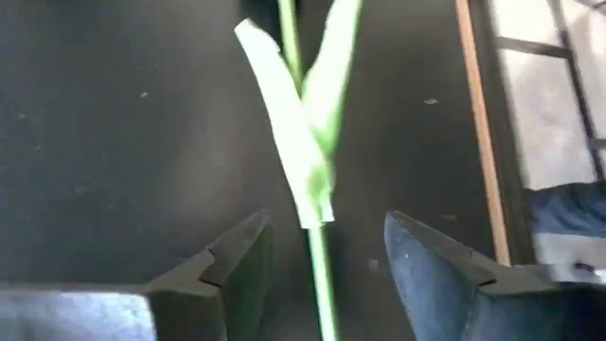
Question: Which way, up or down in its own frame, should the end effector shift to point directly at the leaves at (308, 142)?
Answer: up

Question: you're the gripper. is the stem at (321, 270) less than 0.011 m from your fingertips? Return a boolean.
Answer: false

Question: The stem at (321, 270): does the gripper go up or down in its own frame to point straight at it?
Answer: down

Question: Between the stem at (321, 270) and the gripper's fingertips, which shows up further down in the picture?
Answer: the stem at (321, 270)

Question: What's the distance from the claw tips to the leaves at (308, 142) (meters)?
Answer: 0.037 m

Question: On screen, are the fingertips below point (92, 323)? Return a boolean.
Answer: false

